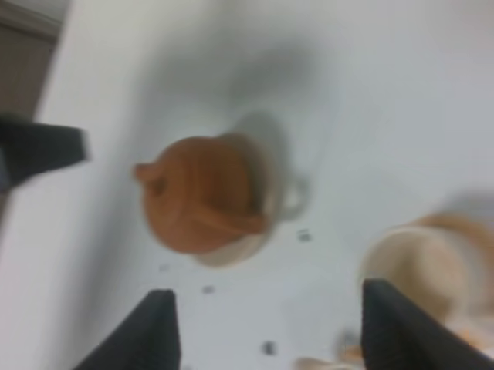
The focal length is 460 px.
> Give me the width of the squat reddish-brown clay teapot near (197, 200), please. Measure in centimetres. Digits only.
7.9
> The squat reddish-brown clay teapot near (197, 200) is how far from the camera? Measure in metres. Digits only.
0.306
